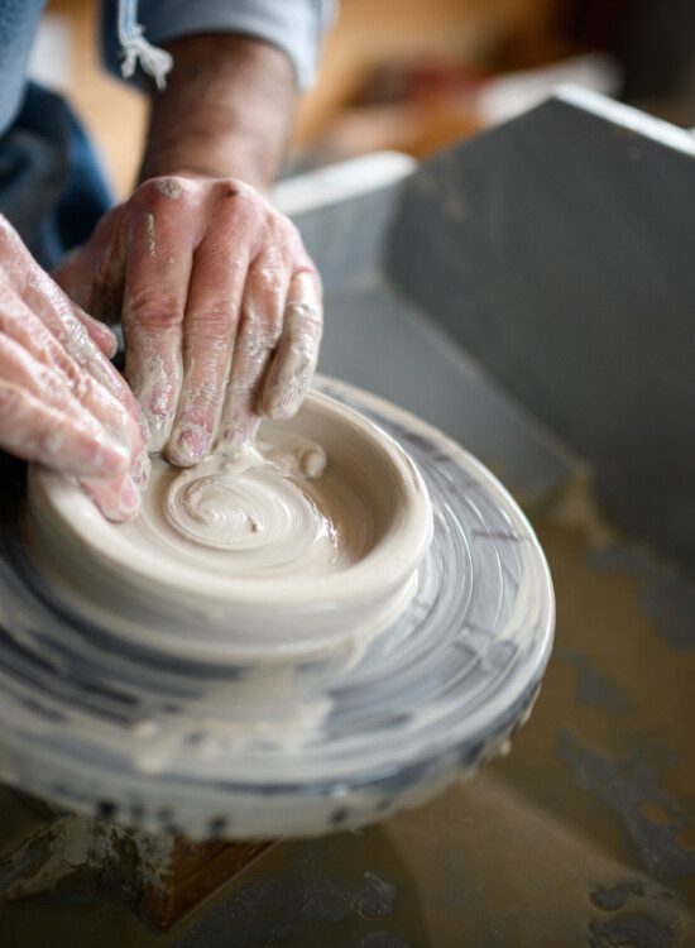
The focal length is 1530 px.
Q1. I'd like the real length of the clay bowl form at [220, 583], please. Give it in inches. Roughly is fine. Tell me briefly.
A1. Approximately 7 inches.

